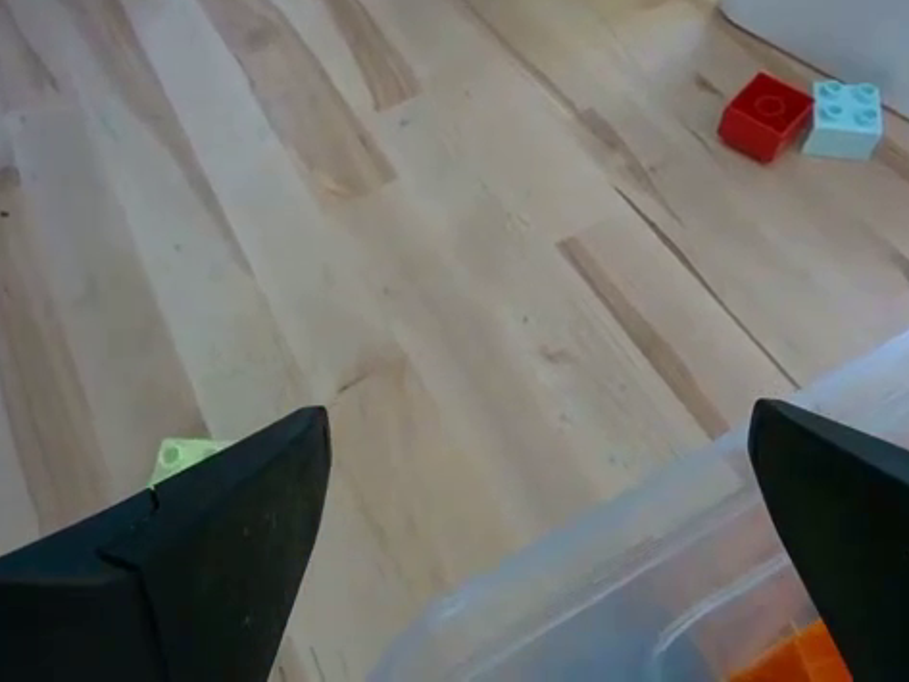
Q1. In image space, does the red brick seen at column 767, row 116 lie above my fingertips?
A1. Yes.

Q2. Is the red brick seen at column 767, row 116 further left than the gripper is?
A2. No.

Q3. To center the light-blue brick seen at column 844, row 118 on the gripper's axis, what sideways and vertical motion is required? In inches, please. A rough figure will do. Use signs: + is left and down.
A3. -6, -2

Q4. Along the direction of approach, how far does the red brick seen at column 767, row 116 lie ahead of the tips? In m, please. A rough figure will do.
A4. 0.22

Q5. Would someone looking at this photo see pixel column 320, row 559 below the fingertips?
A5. Yes.

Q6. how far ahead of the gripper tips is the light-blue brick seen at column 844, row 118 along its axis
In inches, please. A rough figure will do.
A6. 9

